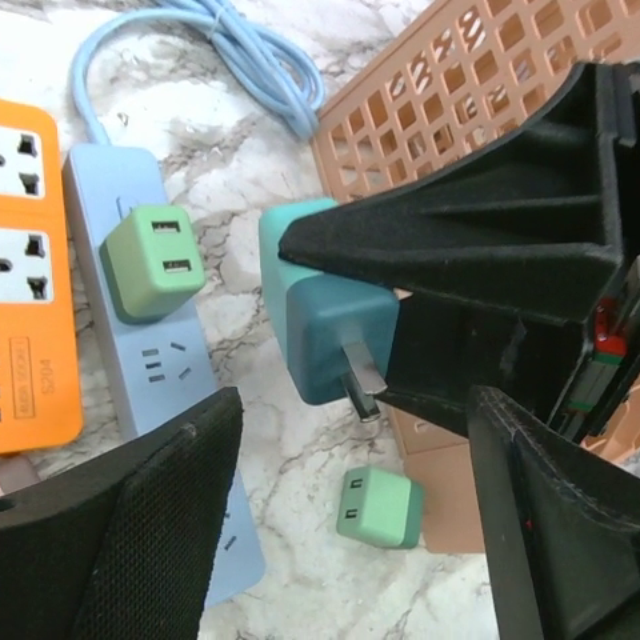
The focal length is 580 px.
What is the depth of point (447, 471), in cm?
37.0
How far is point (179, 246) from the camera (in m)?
0.250
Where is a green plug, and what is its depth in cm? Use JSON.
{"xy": [151, 254], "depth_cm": 24.0}
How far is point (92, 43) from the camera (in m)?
0.323
